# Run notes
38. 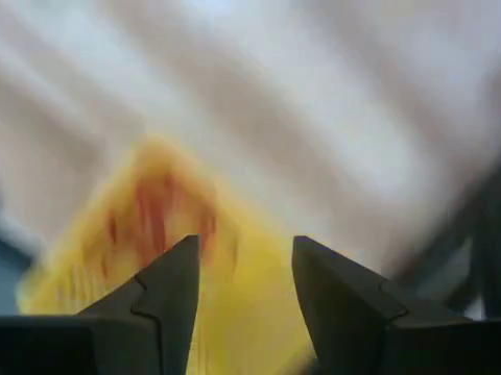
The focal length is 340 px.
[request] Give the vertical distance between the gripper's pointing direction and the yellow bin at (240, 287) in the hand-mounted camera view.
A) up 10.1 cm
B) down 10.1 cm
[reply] B
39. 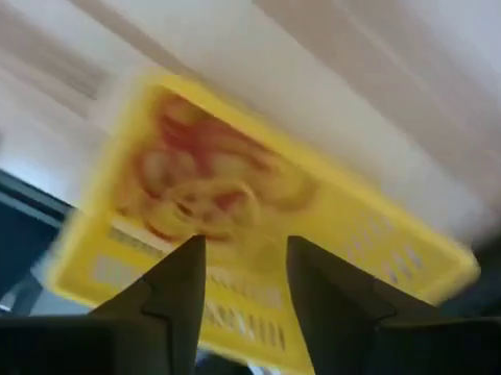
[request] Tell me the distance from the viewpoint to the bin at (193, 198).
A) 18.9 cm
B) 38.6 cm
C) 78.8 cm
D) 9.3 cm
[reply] A
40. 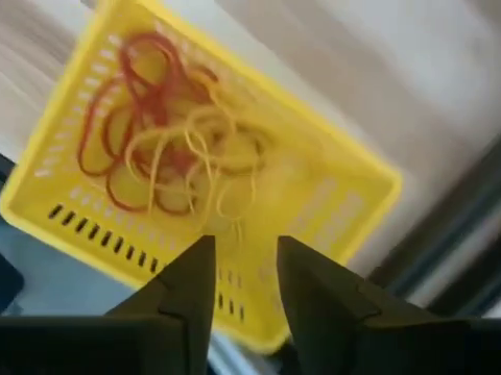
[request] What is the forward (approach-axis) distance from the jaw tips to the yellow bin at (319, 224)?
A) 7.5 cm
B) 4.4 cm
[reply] A
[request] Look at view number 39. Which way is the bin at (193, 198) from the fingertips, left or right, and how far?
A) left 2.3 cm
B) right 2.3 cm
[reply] A
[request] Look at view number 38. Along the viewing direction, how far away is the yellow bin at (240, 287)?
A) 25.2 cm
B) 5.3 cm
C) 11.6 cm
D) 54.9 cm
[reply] A
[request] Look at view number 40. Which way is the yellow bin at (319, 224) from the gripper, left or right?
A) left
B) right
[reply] B
